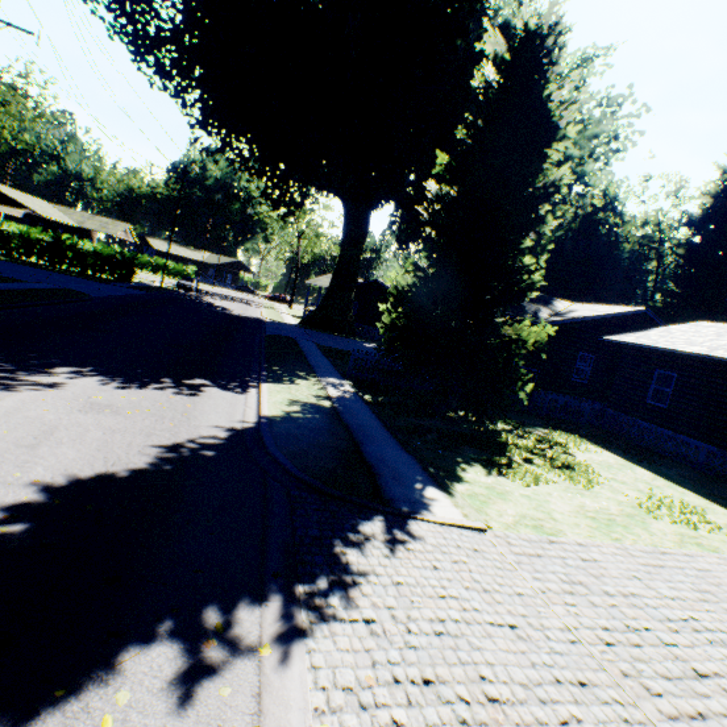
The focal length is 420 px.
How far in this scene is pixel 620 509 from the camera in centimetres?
968

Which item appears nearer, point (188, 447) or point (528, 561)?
point (528, 561)

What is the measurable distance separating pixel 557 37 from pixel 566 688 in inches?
645

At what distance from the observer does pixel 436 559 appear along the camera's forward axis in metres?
5.63

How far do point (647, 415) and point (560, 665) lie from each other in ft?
60.9

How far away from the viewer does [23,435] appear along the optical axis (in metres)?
6.38

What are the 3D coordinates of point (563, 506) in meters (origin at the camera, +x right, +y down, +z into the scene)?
(4.23, 3.01, 8.94)

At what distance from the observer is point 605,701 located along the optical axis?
402cm

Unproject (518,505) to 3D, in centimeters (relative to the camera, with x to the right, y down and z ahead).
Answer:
(307, 279, 839)

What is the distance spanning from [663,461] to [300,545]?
17105 millimetres

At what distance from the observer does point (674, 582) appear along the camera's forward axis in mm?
6711

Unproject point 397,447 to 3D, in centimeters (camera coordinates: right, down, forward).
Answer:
(79, 193, 984)

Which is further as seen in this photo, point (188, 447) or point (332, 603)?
point (188, 447)

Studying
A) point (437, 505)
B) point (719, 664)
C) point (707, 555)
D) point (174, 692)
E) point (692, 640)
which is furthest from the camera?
point (707, 555)

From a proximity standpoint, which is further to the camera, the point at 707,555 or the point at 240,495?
the point at 707,555

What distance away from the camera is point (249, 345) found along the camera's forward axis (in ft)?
66.3

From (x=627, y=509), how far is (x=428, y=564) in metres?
6.90

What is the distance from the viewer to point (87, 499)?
17.0ft

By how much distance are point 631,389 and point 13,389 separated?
2302 centimetres

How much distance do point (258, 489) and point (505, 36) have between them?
44.6 meters

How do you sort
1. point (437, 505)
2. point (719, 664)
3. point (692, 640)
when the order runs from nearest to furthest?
point (719, 664)
point (692, 640)
point (437, 505)

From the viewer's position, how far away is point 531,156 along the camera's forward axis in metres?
13.2

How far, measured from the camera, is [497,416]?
1721 centimetres
